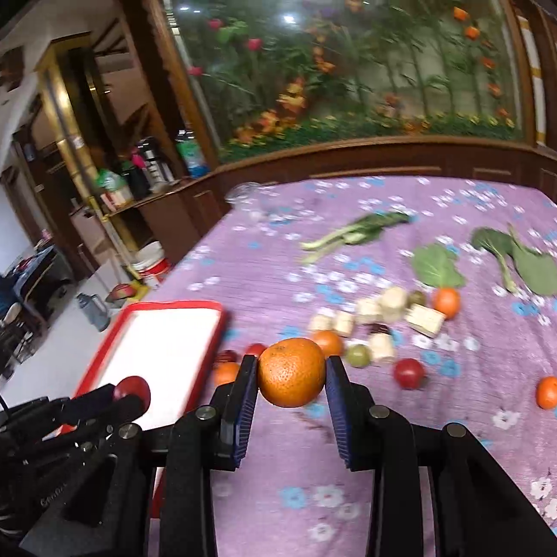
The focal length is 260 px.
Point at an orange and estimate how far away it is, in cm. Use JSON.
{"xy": [291, 375], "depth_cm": 10.8}
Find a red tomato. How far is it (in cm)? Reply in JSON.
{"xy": [407, 372], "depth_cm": 22.1}
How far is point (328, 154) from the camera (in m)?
1.168
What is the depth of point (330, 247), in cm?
43.7
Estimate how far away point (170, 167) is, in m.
1.515
